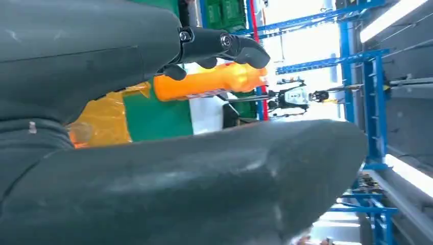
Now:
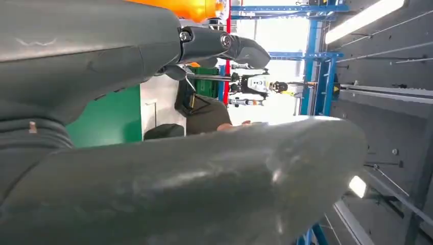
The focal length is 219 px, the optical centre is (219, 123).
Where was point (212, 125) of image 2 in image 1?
hidden
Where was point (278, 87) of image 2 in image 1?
[318, 96]
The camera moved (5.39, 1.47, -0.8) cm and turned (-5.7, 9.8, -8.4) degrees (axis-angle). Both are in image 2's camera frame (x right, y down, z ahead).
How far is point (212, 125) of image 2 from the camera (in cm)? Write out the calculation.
In image 1: hidden, so can't triangulate
Estimated depth: about 136.3 cm
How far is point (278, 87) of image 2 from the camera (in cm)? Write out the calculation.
In image 1: (318, 96)
Lens distortion: small
With the camera's turn undone = (318, 96) rotated by (5.7, -9.8, 8.4) degrees = (281, 87)
Shift in x = 281 - 278 = 3 px, too small to triangulate
Estimated depth: about 311.7 cm
